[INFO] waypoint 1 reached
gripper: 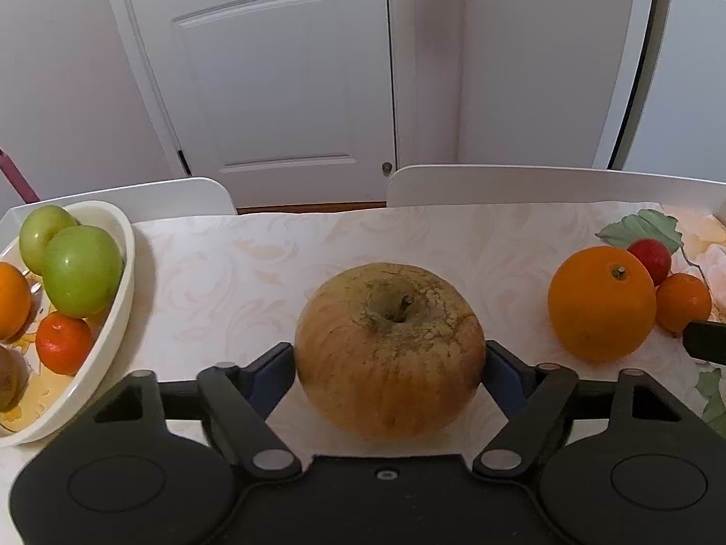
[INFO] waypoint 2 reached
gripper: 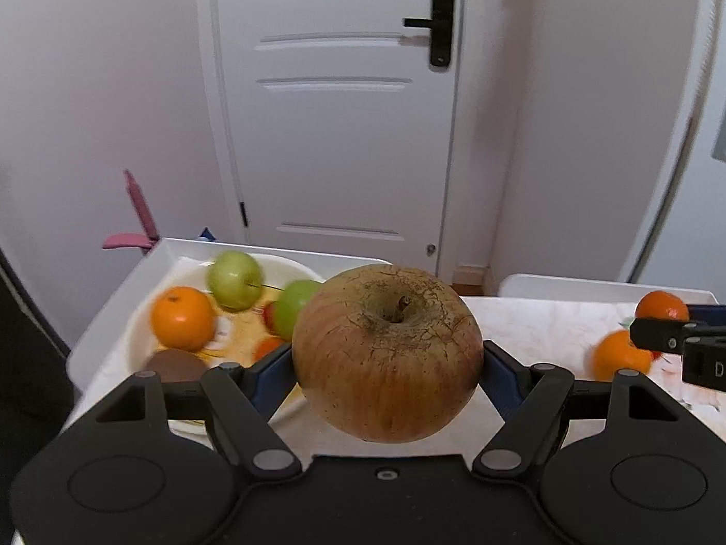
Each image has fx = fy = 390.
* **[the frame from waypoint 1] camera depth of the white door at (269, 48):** 95 cm.
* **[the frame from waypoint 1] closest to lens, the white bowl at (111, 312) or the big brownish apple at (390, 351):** The big brownish apple.
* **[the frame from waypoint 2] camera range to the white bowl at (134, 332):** 29 cm.
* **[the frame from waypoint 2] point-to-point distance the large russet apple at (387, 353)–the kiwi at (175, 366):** 23 cm.
